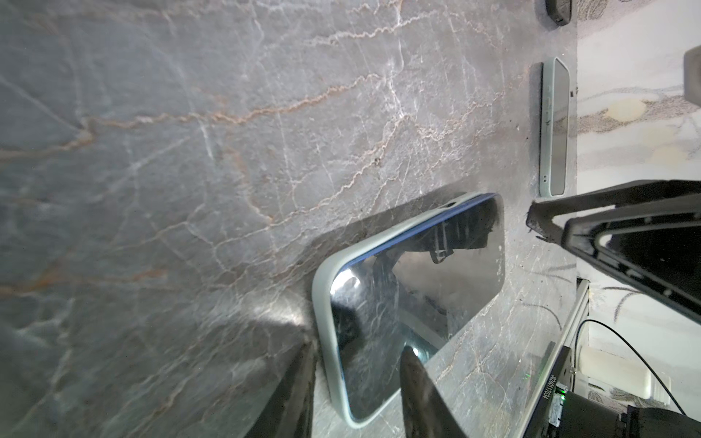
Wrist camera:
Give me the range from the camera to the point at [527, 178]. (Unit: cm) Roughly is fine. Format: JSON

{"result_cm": 26}

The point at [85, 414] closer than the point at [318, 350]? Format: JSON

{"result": true}

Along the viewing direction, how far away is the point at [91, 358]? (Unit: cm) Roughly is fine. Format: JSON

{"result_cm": 6}

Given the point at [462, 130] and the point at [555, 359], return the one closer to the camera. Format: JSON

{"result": "point at [462, 130]"}

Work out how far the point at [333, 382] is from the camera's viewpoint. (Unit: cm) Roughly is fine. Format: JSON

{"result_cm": 10}

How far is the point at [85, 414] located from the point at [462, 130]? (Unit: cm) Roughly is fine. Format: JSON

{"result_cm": 21}

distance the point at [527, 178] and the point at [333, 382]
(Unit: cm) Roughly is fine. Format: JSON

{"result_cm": 27}

